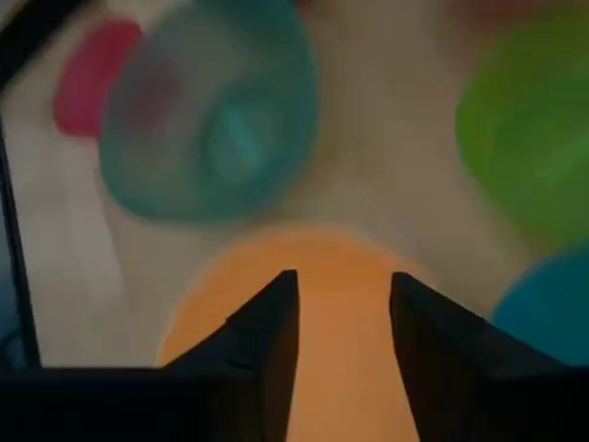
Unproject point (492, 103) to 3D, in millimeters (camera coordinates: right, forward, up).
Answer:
(119, 237, 70)

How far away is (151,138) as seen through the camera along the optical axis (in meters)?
0.322

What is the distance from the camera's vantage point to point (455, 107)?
25.0 centimetres

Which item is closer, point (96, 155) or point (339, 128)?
point (339, 128)

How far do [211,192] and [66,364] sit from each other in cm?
21.5

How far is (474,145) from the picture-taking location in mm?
238

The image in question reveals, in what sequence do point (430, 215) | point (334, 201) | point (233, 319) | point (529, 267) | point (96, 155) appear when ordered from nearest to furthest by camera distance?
1. point (233, 319)
2. point (529, 267)
3. point (430, 215)
4. point (334, 201)
5. point (96, 155)

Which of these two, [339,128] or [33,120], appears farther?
[33,120]

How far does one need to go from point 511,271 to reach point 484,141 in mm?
78

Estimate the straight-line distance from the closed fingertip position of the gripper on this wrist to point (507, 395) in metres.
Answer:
0.060

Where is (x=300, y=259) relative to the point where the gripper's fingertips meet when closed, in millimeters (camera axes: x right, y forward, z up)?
(-9, 118, -3)

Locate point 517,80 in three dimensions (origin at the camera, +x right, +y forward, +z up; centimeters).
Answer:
(13.2, 23.3, 8.3)

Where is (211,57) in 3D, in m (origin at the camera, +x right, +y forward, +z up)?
(-0.065, 0.313, 0.128)

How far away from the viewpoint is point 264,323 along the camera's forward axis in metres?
0.076

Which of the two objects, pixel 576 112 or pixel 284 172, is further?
pixel 284 172

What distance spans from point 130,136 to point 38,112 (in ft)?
0.833

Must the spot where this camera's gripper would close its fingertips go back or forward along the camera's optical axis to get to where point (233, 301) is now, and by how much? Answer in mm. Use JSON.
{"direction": "forward", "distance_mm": 131}

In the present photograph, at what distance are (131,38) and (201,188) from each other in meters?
0.192

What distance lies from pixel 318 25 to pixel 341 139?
10.4 centimetres

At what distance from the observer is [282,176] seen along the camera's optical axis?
11.07 inches

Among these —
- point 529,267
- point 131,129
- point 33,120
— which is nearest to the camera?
point 529,267

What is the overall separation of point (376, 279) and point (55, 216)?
0.358 metres

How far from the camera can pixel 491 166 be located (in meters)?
0.231

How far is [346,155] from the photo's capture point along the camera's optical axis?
0.278 meters

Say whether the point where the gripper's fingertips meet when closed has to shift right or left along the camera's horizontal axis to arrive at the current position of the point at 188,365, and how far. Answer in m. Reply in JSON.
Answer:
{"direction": "left", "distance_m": 0.028}

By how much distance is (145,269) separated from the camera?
342mm

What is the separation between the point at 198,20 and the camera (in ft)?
0.968
